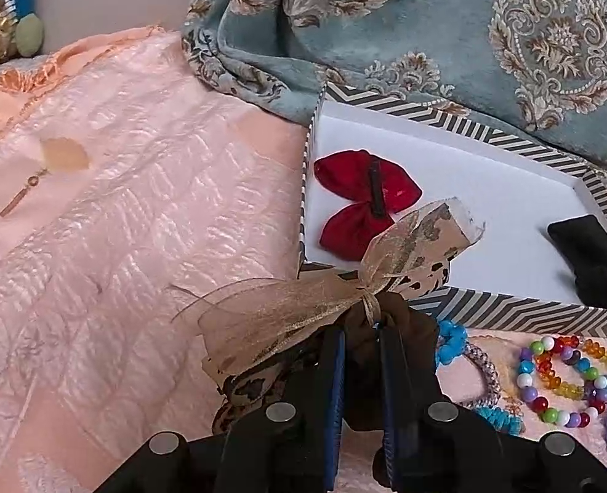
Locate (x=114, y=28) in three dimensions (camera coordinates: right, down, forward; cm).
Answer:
(-32.7, -34.9, 49.1)

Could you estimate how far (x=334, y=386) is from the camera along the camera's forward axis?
9.1 cm

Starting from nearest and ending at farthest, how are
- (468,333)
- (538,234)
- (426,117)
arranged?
(468,333)
(538,234)
(426,117)

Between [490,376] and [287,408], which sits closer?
[287,408]

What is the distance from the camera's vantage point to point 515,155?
1.175ft

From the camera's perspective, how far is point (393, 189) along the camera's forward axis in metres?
0.264

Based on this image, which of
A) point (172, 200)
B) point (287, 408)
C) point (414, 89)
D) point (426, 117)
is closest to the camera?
point (287, 408)

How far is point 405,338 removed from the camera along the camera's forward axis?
113 millimetres

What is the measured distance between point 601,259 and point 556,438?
0.264 metres

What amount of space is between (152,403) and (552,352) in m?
0.230

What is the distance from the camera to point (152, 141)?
29.3 centimetres

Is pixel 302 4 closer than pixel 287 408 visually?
No

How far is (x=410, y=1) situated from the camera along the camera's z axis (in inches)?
14.73

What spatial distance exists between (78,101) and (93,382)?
0.290 metres

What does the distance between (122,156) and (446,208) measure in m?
0.252

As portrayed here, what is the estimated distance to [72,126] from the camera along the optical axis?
29.0cm

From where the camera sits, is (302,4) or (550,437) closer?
(550,437)

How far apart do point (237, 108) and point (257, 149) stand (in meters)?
0.058

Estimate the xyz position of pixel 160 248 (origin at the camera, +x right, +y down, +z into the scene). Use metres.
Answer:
(-0.082, 0.002, 0.204)

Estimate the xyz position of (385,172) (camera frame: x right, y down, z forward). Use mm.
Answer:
(60, -55, 271)

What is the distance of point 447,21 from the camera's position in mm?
375

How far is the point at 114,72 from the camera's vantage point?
0.350 m

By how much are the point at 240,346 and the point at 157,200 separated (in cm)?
12.8
